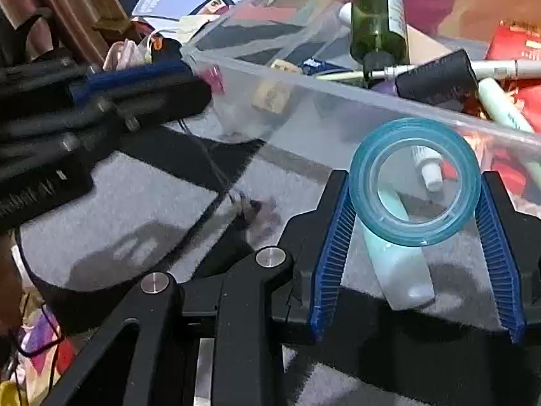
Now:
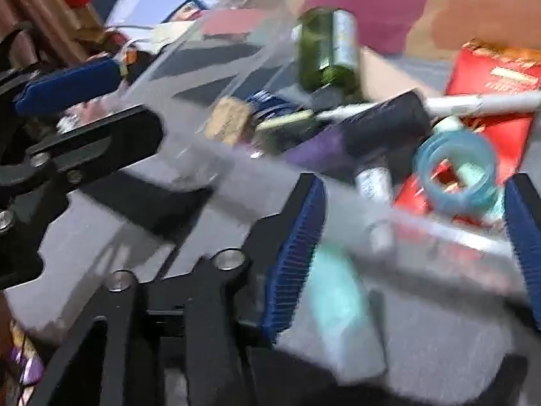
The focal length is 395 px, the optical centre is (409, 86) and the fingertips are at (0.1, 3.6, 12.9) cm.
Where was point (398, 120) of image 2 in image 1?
[454, 68]
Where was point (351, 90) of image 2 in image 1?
[400, 57]
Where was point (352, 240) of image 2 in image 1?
[403, 182]
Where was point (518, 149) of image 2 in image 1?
out of view
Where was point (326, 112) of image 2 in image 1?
[379, 71]
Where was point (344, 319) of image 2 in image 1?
[398, 247]
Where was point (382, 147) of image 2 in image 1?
[436, 94]
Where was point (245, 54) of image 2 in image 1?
[291, 31]
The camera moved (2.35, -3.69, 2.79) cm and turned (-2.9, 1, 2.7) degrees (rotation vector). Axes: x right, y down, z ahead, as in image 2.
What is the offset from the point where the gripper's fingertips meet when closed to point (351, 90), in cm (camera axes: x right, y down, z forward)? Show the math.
Same point in image 1: (400, 57)
Lens distortion: small
Corrected for the turn = (400, 57) rotated by (2.9, -1, -2.7) degrees = (391, 37)
Disparity in y = 37 − 90 = -53 px
Pixels from centre = 37 − 86 = -49 px
Depth = (focal length × move down − pixels from centre × move ahead) / disparity = (395 × (-3.69) − (-49) × 2.79) / (-53) = (-1457.55 − (-136.71)) / (-53) = -1320.84 / (-53) = 24.9 cm
Right of the camera = (x − centre x) × depth / focal length = (351 − 409) × 24.9 / 395 = -3.7 cm
Down from the camera = (y − centre y) × depth / focal length = (90 − 86) × 24.9 / 395 = 0.3 cm
From the fingertips = (right, down, depth) − fingertips = (-3.7, 0.3, 24.9) − (0.1, 3.6, 12.9) = (-3.8, -3.3, 12.0) cm
Is that point where the fingertips would close? no
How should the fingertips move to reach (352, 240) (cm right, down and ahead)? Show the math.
Same point in image 1: (403, 182)
Lens distortion: too large to triangulate
Depth ≈ 17.0 cm
Right of the camera ≈ -2.6 cm
Down from the camera ≈ 7.1 cm
From the fingertips = (right, down, depth) − fingertips = (-2.6, 7.1, 17.0) − (0.1, 3.6, 12.9) = (-2.7, 3.5, 4.1) cm
Is that point where the fingertips would close? no
